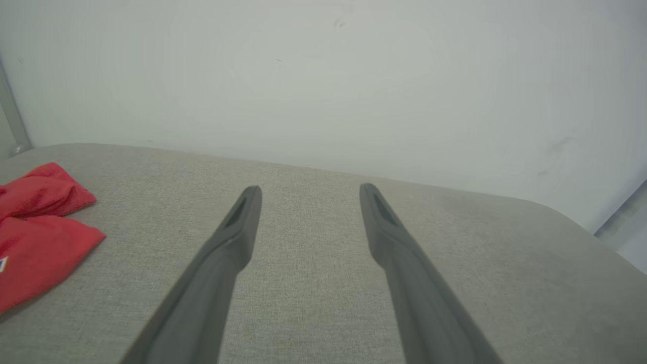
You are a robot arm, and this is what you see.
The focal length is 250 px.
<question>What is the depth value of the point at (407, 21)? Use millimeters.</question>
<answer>505 millimeters</answer>
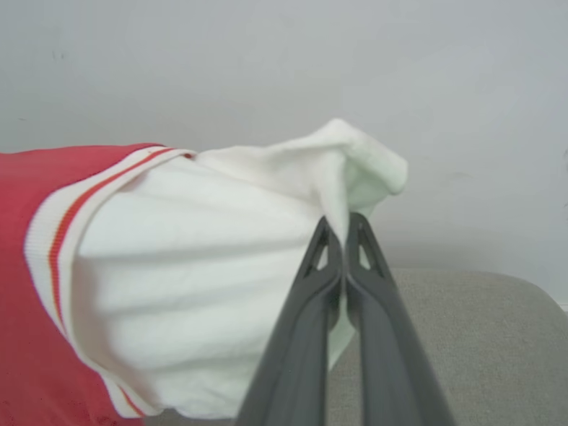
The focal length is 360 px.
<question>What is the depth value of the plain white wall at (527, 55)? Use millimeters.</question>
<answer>402 millimeters</answer>
